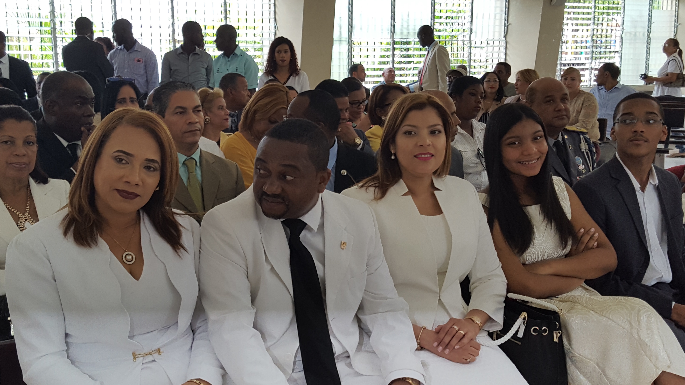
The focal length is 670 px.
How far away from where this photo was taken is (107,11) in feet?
31.0

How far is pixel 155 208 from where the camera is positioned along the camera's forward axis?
6.58 feet

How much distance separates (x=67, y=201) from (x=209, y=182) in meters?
0.64

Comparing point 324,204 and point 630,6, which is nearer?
point 324,204

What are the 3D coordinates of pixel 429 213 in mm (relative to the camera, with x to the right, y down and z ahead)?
(322, 77, 2508)

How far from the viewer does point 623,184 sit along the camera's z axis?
287cm

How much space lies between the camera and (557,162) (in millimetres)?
3686

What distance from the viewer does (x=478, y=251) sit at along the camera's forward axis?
2.50m

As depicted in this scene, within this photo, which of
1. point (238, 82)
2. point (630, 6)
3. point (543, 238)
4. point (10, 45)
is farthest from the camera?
point (630, 6)

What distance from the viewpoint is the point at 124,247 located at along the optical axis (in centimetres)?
194

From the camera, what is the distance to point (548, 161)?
2751 millimetres

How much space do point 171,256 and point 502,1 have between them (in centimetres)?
1266

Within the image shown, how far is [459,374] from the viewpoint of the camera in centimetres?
216

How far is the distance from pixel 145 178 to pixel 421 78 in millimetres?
7581

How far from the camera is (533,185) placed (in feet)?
9.14

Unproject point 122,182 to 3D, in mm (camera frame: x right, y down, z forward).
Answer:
(-616, -27, 1864)

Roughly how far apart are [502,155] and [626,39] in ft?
46.9

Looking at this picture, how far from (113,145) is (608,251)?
1936mm

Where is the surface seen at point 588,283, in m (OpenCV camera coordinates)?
(1.05, 0.39, 2.91)

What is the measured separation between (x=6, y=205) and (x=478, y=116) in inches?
146

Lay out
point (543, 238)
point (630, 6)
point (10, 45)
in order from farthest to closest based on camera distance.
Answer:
point (630, 6) → point (10, 45) → point (543, 238)

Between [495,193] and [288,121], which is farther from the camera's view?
[495,193]

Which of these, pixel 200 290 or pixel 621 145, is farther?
pixel 621 145
